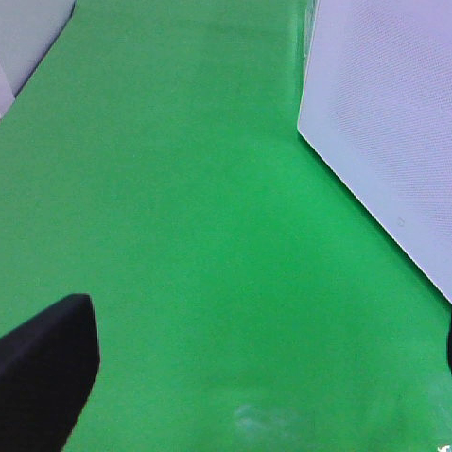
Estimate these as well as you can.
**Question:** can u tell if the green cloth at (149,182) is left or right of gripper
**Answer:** left

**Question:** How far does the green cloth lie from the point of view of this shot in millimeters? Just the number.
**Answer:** 487

